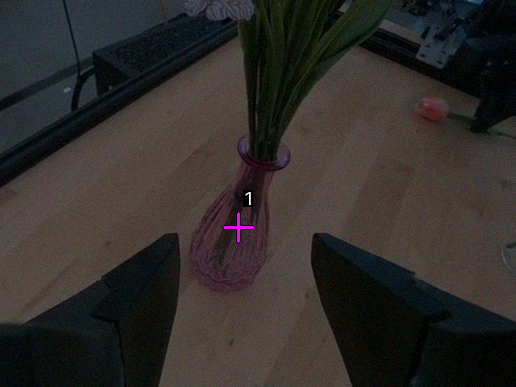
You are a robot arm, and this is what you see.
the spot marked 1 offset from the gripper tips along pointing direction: 15.4 centimeters.
